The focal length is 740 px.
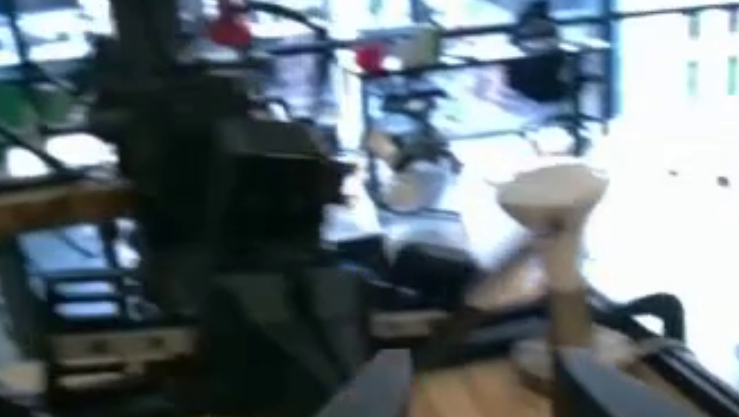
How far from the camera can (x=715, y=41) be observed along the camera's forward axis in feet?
15.81

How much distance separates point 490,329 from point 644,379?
0.489 feet

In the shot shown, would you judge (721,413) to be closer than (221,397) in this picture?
No

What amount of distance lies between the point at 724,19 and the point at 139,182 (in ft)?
17.04

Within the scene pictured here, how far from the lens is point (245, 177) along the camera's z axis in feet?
1.01

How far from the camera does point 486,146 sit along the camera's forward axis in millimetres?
4650

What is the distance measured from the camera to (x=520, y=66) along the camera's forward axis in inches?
180.83

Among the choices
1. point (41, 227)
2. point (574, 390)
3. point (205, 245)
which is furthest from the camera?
point (41, 227)

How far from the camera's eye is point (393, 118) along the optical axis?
4.46m

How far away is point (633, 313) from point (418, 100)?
387.0 cm

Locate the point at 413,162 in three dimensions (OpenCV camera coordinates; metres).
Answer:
(0.242, -0.244, 3.964)

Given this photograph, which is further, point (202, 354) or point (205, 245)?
point (205, 245)

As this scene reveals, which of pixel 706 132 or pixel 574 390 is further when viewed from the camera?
pixel 706 132

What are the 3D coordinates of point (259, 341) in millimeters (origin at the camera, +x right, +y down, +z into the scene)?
(-40, 49, 270)

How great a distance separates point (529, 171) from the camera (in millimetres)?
586

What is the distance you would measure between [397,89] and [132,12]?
13.148ft

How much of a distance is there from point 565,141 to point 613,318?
4.28 m

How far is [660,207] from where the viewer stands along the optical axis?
3.69m

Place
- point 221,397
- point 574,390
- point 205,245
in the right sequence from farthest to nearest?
1. point 205,245
2. point 221,397
3. point 574,390

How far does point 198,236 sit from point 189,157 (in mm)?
38

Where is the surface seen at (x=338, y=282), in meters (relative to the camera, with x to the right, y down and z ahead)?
(-0.012, 0.030, 0.298)

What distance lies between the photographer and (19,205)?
1.55 meters

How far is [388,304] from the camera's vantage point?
35.1cm
